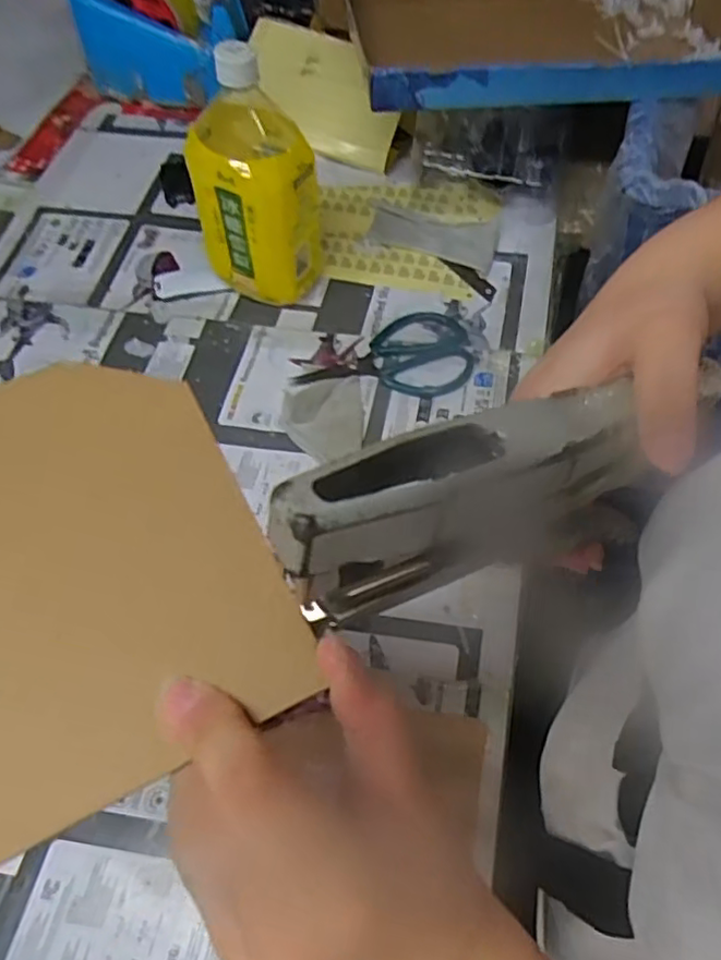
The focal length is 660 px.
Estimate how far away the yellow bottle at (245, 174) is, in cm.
56.0
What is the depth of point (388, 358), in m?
0.591
